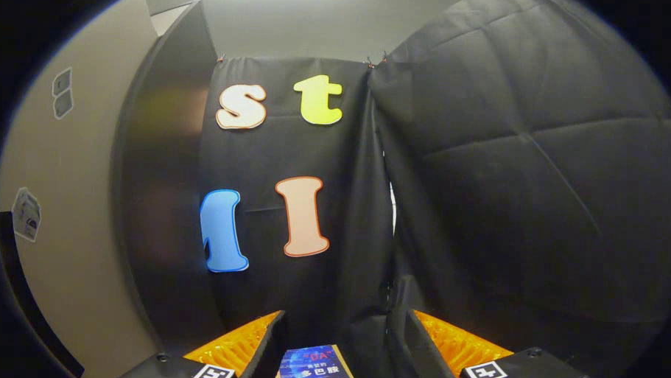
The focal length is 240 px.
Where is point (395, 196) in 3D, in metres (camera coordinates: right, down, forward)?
(0.207, 0.026, 0.793)

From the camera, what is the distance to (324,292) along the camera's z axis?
0.813m

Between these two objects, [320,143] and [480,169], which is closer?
[480,169]

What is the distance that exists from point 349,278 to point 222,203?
548 millimetres

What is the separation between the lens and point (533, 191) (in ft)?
1.027

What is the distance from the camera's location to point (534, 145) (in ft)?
1.000

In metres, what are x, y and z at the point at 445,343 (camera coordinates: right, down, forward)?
(0.055, 0.087, 0.086)

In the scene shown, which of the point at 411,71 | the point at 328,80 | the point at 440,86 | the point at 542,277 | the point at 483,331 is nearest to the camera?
the point at 542,277

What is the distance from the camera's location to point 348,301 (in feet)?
2.672

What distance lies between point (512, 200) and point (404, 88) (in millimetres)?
524

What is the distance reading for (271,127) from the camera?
2.669 feet

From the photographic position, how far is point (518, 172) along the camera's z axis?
13.56 inches

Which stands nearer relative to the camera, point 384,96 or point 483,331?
point 483,331

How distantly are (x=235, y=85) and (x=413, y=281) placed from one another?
3.479 ft

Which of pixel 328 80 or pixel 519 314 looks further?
pixel 328 80

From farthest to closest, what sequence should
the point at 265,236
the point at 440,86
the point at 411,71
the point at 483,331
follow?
the point at 265,236 > the point at 411,71 > the point at 440,86 > the point at 483,331

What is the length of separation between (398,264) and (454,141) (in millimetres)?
530

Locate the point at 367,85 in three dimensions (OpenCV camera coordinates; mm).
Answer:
(133, -516, 934)

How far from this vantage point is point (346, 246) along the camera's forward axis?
846 mm

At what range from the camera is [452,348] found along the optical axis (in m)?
0.078

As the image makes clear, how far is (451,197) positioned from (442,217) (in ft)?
0.252

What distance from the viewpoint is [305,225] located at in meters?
0.817

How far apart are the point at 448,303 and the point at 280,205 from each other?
0.643 metres
